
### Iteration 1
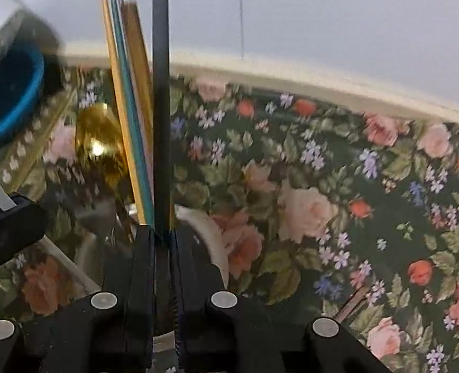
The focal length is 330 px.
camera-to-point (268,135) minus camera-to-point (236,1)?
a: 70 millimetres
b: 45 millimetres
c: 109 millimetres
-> a
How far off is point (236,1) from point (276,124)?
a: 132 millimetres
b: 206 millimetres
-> a

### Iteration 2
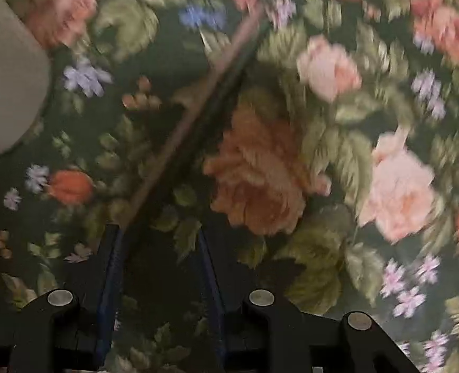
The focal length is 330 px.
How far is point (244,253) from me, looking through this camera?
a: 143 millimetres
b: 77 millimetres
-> a
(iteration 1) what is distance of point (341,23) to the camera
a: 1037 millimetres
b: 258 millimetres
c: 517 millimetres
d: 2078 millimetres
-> b

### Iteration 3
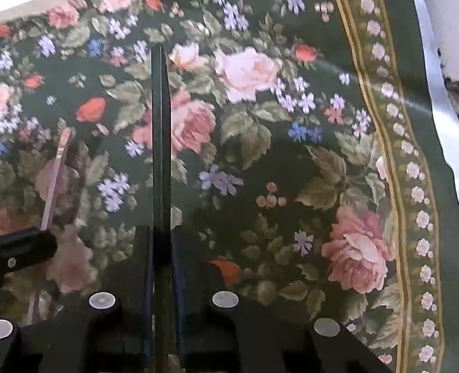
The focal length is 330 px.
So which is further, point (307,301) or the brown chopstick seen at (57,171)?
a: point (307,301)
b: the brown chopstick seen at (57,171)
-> b
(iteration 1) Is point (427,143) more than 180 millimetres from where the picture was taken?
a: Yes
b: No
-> a
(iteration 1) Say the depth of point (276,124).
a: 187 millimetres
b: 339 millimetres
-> b
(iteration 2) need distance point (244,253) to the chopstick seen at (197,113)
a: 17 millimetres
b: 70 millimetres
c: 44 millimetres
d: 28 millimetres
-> b
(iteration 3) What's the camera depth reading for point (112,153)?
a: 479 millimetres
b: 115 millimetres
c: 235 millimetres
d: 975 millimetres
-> c
